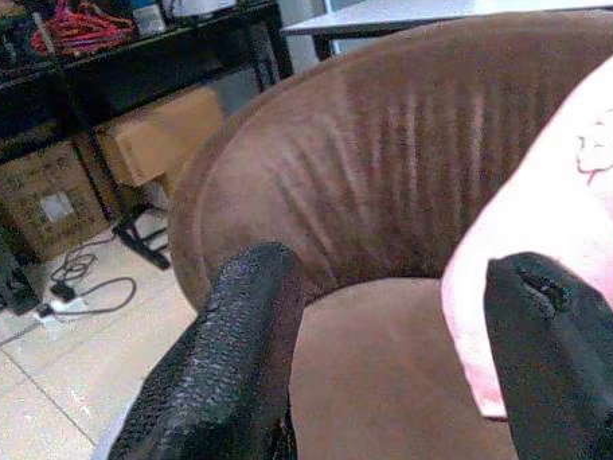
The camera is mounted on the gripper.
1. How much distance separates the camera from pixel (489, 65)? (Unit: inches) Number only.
29.5
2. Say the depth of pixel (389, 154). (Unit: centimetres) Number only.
82.5
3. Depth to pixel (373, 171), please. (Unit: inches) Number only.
33.0
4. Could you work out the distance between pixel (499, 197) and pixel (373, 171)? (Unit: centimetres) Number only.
24.5
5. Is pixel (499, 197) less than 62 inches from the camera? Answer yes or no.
Yes.
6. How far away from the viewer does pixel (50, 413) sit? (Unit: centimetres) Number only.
138.8
